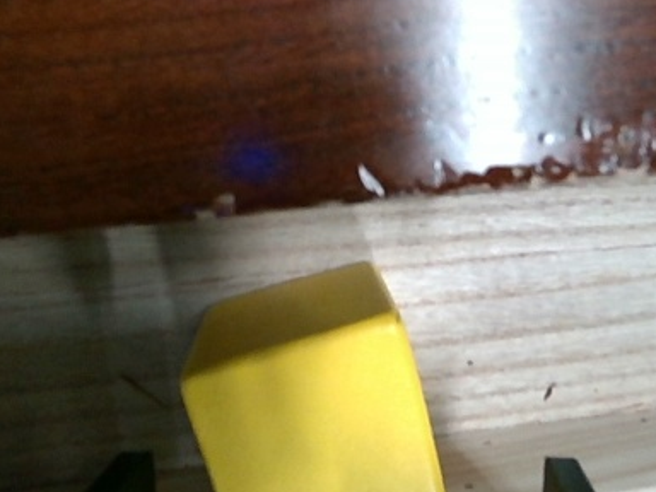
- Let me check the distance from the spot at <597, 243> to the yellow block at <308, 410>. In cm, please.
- 10.3 cm.
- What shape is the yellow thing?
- It is a rectangular block with slightly rounded edges.
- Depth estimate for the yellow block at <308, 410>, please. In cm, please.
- 14.1 cm.
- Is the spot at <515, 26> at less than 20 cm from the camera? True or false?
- True.
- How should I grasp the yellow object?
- Line the jaws up with its two opposite sides and close them gently.
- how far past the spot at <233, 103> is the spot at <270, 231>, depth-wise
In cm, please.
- 9.0 cm.
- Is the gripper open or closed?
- It's open.
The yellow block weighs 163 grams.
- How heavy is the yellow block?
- 163 grams
